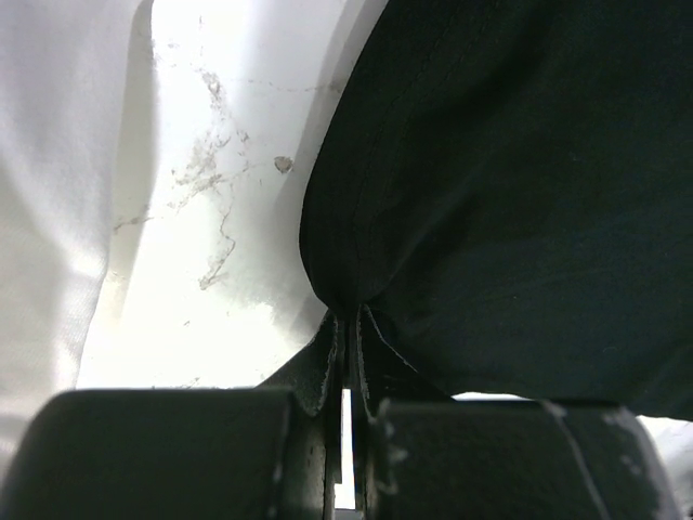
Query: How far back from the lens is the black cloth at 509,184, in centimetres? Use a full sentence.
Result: The estimated depth of the black cloth at 509,184 from the camera is 13.4 centimetres.
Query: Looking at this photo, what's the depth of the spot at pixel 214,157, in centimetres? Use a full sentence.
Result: The spot at pixel 214,157 sits 11.1 centimetres from the camera.
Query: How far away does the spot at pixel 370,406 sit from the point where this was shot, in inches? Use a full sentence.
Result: In this image, the depth of the spot at pixel 370,406 is roughly 2.8 inches.
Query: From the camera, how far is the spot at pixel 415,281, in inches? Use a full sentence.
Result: The camera sees the spot at pixel 415,281 at a depth of 5.9 inches.
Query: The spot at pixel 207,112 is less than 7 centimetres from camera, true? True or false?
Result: false
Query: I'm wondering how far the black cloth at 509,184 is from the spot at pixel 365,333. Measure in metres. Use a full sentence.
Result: The distance separating the spot at pixel 365,333 and the black cloth at 509,184 is roughly 0.065 metres.
